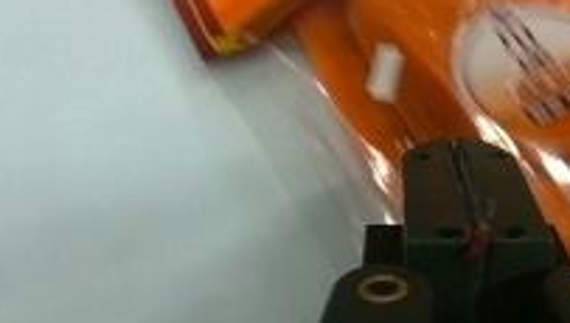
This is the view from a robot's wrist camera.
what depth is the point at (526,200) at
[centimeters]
About 8 cm

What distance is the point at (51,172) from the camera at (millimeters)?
About 140 mm

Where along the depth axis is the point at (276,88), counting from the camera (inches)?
About 5 in

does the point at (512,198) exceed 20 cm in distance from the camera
No

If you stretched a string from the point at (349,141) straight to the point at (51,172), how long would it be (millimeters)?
About 65 mm

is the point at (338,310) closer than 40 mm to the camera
No

